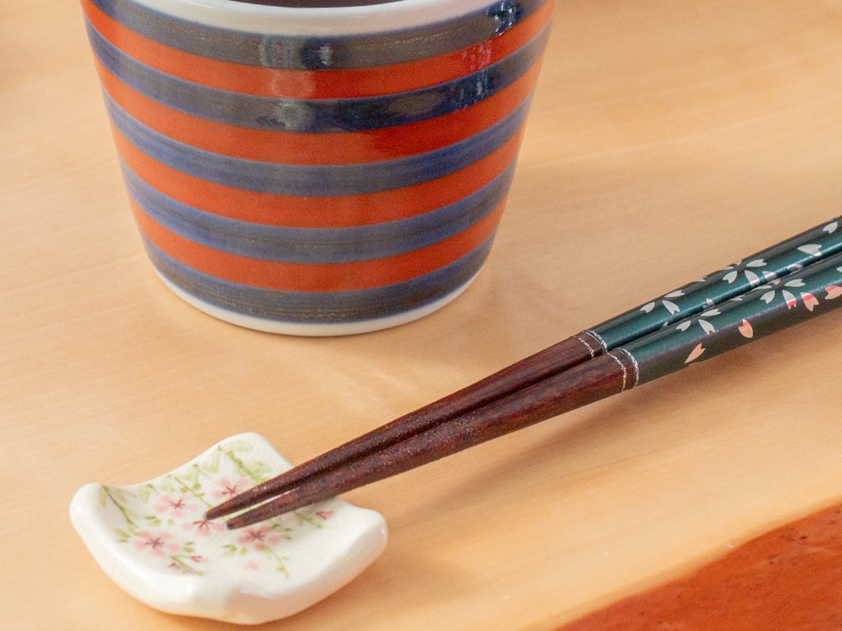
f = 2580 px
The z-distance from the camera to the ceramic chopstick rest is 38 cm.
The striped soba choko cup has a depth from the camera of 38 cm.
From one end to the other, the ceramic chopstick rest is roughly 4 cm.
